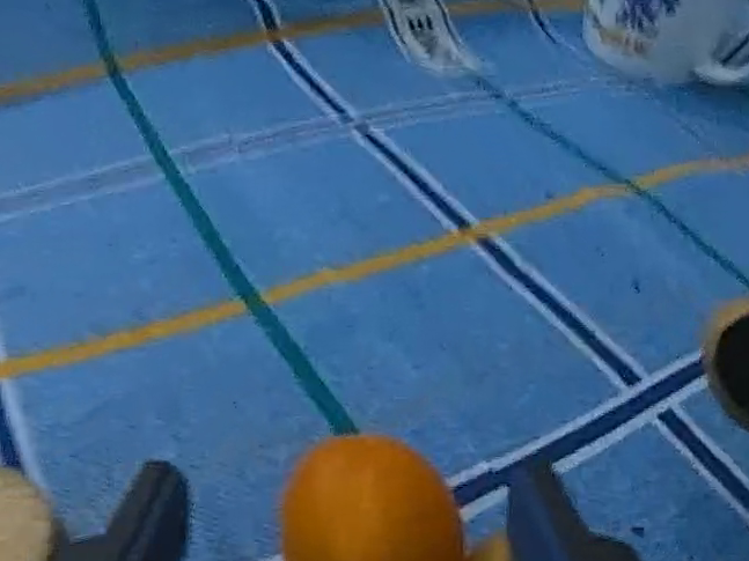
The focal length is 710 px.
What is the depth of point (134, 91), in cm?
28.4
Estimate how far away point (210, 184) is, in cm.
24.0
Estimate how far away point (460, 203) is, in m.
0.240
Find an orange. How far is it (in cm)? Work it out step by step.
Pixel: (368, 517)
Opposite edges: (281, 537), (463, 537)
Apparent size = 463 - 281 = 182 px
Actual size: about 3.4 cm
Depth = focal length * actual size / apparent size = 710 * 3.4 / 182 = 13.3 cm
